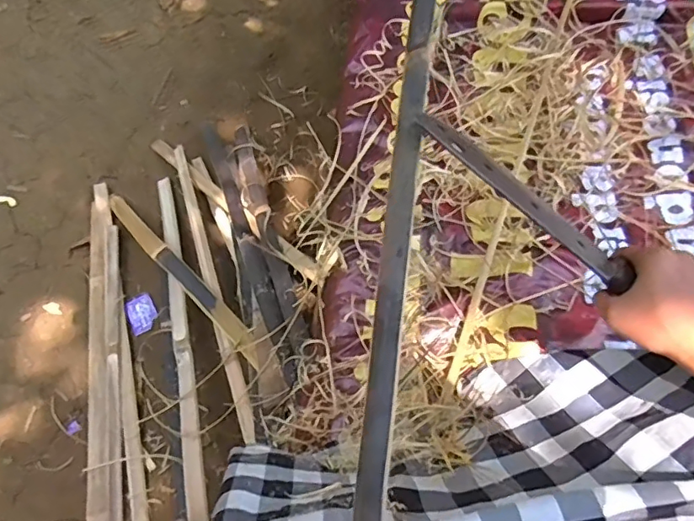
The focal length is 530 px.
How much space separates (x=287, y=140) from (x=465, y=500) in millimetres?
1011

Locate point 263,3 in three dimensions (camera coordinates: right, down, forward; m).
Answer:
(-0.239, -0.732, 1.521)

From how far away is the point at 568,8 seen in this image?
819mm

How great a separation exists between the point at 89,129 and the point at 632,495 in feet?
4.49

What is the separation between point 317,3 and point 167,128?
0.57 m

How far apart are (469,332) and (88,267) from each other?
2.962ft

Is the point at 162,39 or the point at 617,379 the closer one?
the point at 617,379

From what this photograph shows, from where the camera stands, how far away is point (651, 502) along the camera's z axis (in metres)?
0.39

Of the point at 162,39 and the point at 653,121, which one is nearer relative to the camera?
the point at 653,121

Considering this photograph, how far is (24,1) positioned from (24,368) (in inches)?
42.84

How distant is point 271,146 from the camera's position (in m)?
1.30

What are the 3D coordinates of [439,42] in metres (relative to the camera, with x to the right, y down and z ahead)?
(0.141, -0.332, 0.813)

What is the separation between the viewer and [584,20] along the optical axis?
0.82 m

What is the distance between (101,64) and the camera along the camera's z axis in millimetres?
1423

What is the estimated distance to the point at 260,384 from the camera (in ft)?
2.87

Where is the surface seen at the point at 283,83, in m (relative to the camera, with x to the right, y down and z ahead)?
(-0.166, -0.461, 1.391)

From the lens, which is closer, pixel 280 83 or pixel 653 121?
pixel 653 121

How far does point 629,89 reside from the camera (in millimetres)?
785

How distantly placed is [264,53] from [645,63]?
3.173 feet

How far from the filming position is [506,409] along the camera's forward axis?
58.6 centimetres

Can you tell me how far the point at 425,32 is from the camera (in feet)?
1.66

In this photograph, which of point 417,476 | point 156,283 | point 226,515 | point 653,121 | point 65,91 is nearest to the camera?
point 226,515

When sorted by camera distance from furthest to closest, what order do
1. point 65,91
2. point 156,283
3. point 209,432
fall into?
point 65,91
point 156,283
point 209,432
